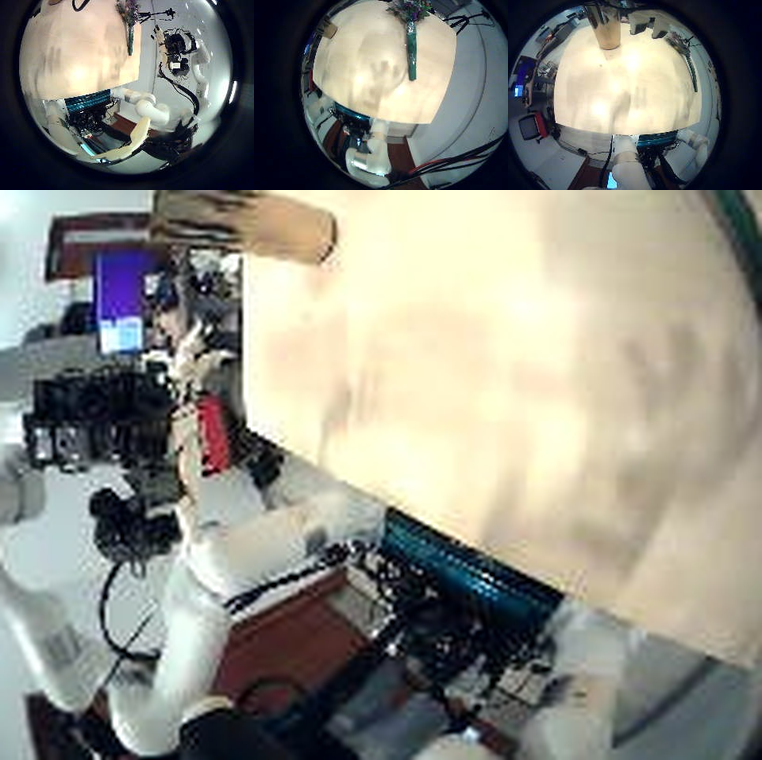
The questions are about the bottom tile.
Input: Need depth of the vase @ (256,221) from the camera. Measure in millimetres.
Output: approx. 263 mm
Input: camera distance: the point at (565,367) less than the point at (333,351)?
Output: yep
Input: Distance from camera: which is greater, the point at (389,475) or the point at (554,321)?
Output: the point at (389,475)
Input: Now find how far the point at (389,475) is from the vase @ (256,221). Measure in millimetres.
Output: approx. 418 mm
Input: Camera-to-point at (458,579) range in millimetres?
Output: approx. 468 mm
Input: The point at (106,314) is how far from the camera in millimetres?
Output: approx. 1096 mm
